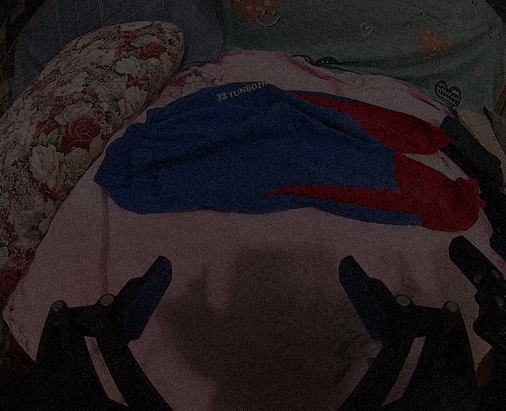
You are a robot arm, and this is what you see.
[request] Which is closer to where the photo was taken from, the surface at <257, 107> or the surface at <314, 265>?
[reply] the surface at <314, 265>
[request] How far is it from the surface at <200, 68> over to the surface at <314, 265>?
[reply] roughly 0.566 m
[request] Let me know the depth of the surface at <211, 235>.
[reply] roughly 0.201 m
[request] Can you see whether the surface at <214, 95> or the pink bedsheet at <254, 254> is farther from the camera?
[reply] the surface at <214, 95>
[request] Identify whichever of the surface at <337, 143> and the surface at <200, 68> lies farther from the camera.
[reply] the surface at <200, 68>
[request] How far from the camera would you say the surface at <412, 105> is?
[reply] roughly 0.400 m
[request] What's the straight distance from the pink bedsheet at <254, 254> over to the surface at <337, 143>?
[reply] roughly 0.211 m
